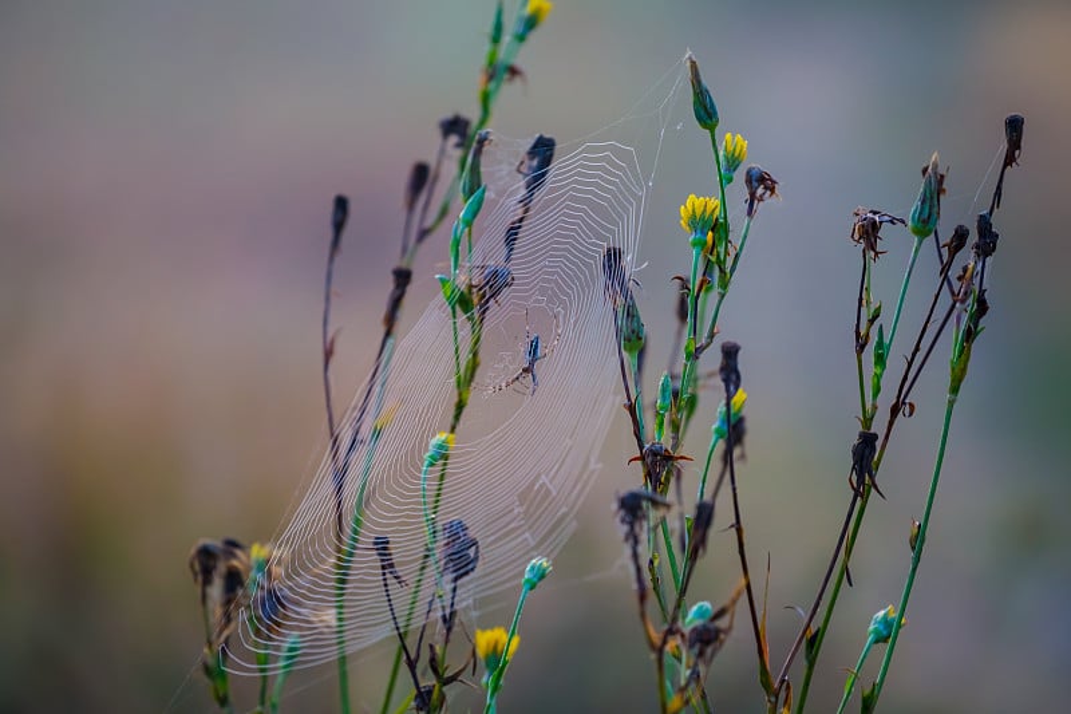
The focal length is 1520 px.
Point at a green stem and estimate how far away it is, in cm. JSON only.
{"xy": [868, 488], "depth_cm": 59.6}
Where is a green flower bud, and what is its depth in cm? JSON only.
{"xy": [928, 201], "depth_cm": 63.2}
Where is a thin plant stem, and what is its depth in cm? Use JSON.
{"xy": [916, 549], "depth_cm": 59.9}
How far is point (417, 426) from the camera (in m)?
0.91
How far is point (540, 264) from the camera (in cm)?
94.4
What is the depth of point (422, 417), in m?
0.90
